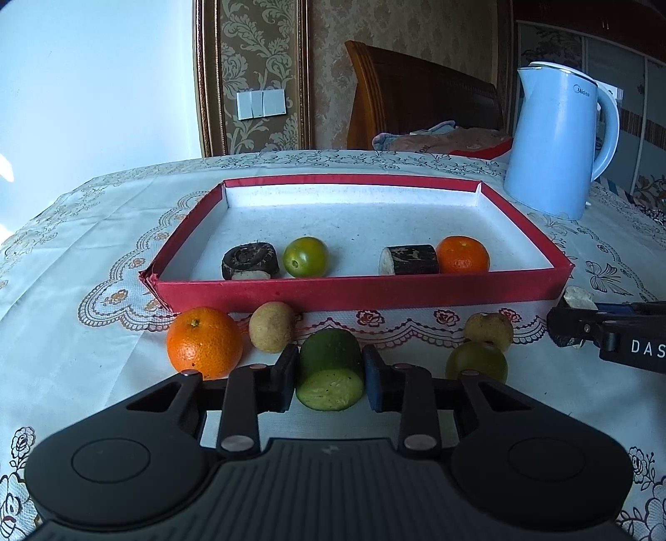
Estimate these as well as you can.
Question: Can you tell me which is farther away, the surface at [505, 464] or the surface at [344, 306]?
Answer: the surface at [344, 306]

Question: the depth at the surface at [125, 110] (cm)?
Answer: about 63.7 cm

Question: What is the depth value of the surface at [327, 76] (cm)?
Answer: about 103.5 cm

Question: Which is farther from the spot the photo was taken from, the surface at [95, 342] or the surface at [113, 187]?
Answer: the surface at [113, 187]

Question: Tell me the distance between the camera and the surface at [309, 387]. I need it in cm.
Answer: about 12.5 cm

Question: Quick check: how far is the surface at [505, 464] from the surface at [309, 387] (cm)?
Answer: about 9.0 cm

Question: What distance separates the surface at [113, 187] from the surface at [344, 306] (cm)?
Answer: about 54.0 cm

